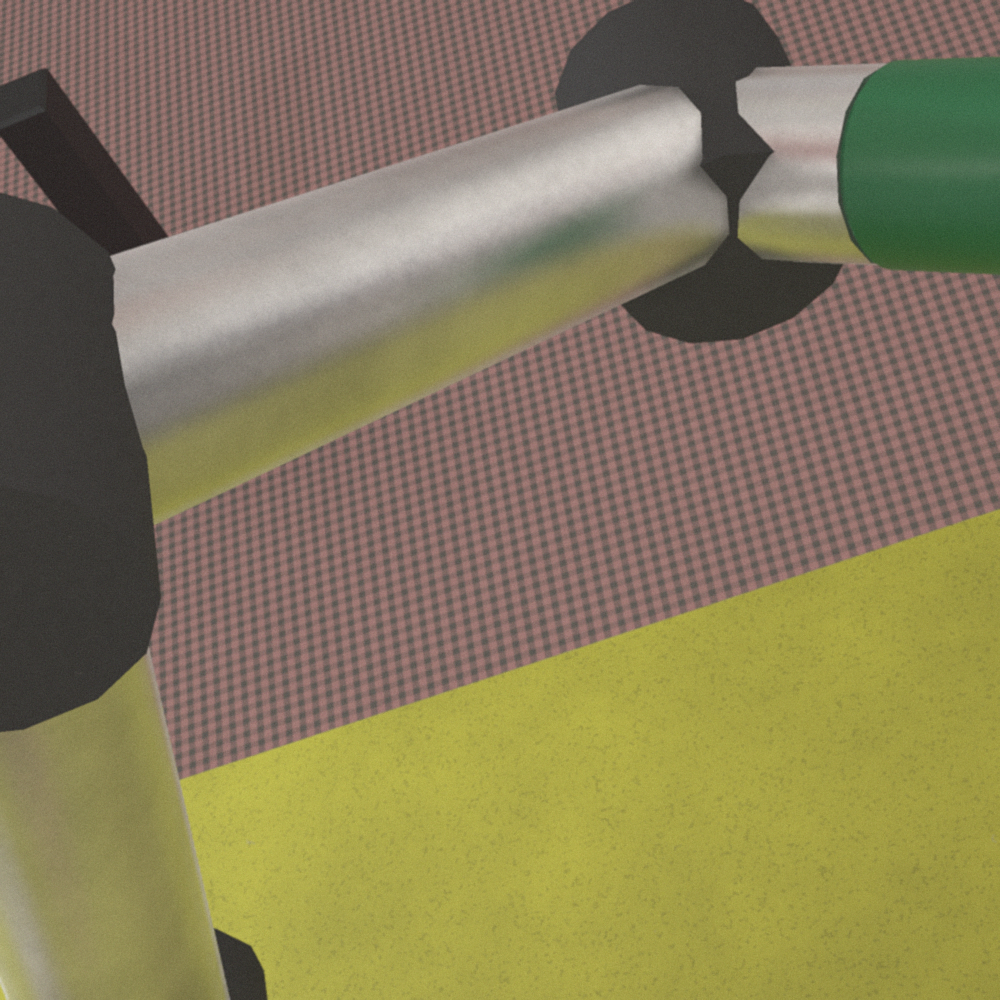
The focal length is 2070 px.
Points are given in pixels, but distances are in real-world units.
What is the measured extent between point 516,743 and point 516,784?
0.019m

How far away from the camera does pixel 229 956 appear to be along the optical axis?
658 mm

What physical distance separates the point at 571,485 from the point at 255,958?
4.079ft

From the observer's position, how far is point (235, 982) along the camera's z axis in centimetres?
65.3

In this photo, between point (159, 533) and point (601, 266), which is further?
point (159, 533)

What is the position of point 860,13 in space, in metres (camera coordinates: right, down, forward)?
(0.369, -0.498, 2.121)

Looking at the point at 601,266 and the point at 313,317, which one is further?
the point at 601,266

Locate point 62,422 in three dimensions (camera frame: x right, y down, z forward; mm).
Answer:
(-83, -15, 393)

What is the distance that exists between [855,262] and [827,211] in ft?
0.075

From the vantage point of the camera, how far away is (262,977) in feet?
2.223

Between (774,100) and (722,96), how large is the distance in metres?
0.018

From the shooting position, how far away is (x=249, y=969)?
0.663 metres

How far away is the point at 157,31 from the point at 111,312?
223.0 cm

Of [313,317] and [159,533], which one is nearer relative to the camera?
[313,317]

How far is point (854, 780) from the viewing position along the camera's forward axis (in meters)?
0.762

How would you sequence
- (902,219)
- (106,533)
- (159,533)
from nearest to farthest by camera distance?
(106,533)
(902,219)
(159,533)

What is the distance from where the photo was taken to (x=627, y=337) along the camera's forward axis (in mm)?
1978

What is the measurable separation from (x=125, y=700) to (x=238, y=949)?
0.721 feet

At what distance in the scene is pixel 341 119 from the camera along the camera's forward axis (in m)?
2.332

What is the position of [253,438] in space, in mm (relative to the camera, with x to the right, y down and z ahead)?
(-55, -14, 459)

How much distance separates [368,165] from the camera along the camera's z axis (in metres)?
2.268

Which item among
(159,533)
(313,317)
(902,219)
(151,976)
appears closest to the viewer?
(313,317)

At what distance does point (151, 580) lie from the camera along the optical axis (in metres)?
0.400
